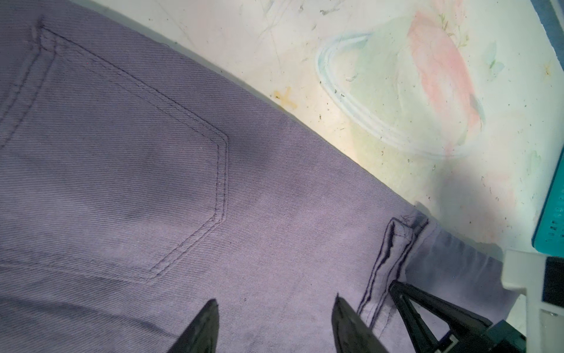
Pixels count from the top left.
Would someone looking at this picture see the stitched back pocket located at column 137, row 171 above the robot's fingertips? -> yes
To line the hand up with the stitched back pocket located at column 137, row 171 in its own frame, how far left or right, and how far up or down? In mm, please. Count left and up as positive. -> +100, +33
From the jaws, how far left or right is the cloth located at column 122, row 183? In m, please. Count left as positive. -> +0.109
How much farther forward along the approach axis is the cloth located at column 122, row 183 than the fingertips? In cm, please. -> 6.8
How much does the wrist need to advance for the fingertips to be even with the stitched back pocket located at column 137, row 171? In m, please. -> 0.074
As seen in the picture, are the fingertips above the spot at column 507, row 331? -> yes
